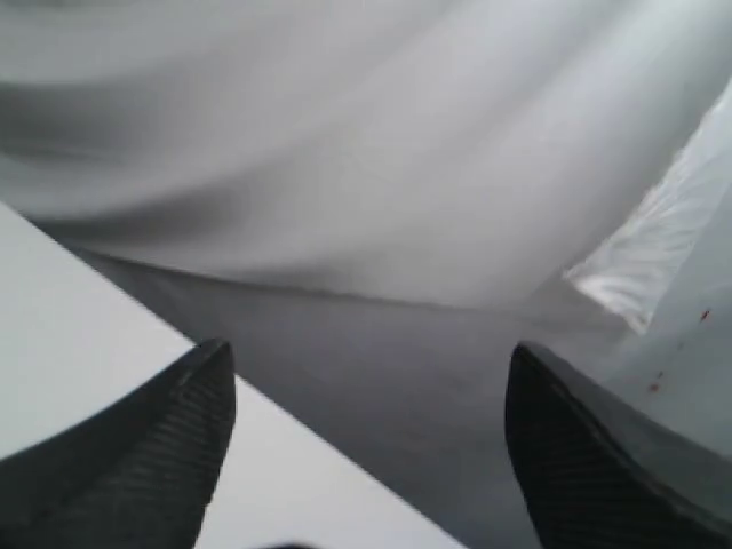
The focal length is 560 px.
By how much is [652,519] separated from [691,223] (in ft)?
2.22

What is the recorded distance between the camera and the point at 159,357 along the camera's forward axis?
0.66 m

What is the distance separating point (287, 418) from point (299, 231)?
332 millimetres

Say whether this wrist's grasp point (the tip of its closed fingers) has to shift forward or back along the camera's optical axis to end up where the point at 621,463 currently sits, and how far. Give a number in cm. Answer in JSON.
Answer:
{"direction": "back", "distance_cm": 4.7}

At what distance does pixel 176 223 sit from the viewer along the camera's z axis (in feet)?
3.30

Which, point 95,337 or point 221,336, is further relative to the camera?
point 221,336

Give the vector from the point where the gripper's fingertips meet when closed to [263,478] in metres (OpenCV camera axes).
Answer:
(-0.103, 0.192, 0.446)

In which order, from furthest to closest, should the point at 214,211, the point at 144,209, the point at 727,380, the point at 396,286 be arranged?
the point at 144,209, the point at 214,211, the point at 396,286, the point at 727,380

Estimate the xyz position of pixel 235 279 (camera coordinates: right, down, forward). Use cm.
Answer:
(-22.7, 4.7, 98.5)

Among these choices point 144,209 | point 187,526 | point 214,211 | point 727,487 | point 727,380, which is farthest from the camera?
point 144,209

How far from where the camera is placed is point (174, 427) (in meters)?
0.09

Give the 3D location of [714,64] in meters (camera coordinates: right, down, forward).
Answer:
(0.373, -0.201, 0.607)

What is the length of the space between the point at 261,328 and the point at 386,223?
0.32m

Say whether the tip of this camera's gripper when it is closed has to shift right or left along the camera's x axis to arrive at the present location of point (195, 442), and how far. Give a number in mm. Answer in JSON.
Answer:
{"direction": "left", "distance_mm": 30}

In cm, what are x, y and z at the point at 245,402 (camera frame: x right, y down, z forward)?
(-13.7, 17.1, 64.9)

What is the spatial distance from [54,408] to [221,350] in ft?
1.77

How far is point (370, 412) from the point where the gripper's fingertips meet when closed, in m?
0.85

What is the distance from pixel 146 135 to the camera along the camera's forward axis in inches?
38.11

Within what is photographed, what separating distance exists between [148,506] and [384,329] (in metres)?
0.82

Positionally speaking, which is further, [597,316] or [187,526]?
[597,316]

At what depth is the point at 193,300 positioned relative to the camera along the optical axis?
3.438ft

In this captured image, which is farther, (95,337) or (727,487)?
(95,337)

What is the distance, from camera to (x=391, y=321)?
87.9 cm

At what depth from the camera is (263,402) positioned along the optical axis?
2.164 ft

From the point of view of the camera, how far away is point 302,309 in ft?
3.10

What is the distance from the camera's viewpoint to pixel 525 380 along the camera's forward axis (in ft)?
0.35

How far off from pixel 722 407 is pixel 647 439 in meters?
0.77
